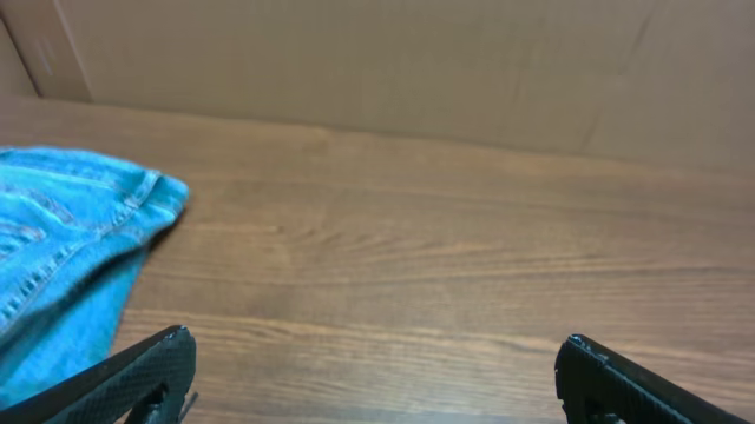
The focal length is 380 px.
**Question:** how far sideways is the cloth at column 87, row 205 from the tool tip
**Answer:** It's 0.265 m left.

**Question:** The waistband sideways from the fingers: how far?
**Answer:** From here, 0.232 m left.

